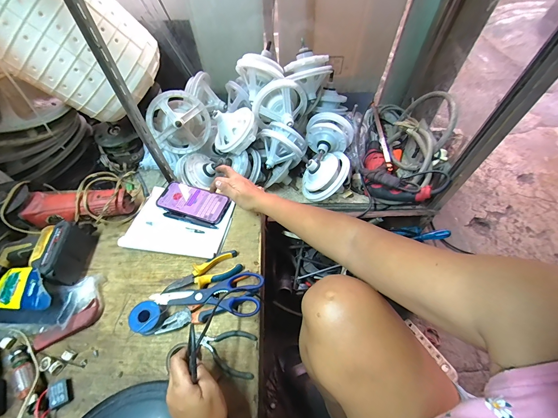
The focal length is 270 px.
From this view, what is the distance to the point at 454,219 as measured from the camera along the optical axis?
994mm

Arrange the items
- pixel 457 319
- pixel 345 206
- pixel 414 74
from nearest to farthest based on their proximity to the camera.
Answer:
pixel 457 319 < pixel 345 206 < pixel 414 74

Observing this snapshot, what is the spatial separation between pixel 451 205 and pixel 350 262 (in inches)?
33.67

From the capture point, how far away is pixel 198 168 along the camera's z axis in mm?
773

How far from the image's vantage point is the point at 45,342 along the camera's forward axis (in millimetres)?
483

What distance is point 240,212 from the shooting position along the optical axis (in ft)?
2.079

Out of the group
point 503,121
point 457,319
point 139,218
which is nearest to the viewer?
point 457,319

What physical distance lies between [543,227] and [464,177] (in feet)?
2.040

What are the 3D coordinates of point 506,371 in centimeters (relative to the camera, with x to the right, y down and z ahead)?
(17.3, 12.4, 20.2)

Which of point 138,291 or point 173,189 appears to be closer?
point 138,291

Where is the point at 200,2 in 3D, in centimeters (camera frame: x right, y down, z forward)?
(-25.9, -68.9, 89.2)

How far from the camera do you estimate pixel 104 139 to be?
0.838 meters

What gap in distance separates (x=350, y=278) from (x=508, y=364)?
0.604ft

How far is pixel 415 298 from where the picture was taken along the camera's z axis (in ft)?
0.989

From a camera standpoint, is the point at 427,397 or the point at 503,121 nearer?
the point at 427,397

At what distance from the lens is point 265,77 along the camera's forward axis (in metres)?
0.766

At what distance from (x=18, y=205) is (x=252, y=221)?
490 mm

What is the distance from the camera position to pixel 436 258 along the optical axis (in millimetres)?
292

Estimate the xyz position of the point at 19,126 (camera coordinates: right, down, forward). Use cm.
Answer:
(-61.9, -19.7, 64.9)

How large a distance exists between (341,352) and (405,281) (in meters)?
0.116

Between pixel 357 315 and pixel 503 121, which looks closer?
pixel 357 315

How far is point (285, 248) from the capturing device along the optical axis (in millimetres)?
773

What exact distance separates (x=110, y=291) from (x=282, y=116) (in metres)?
0.597
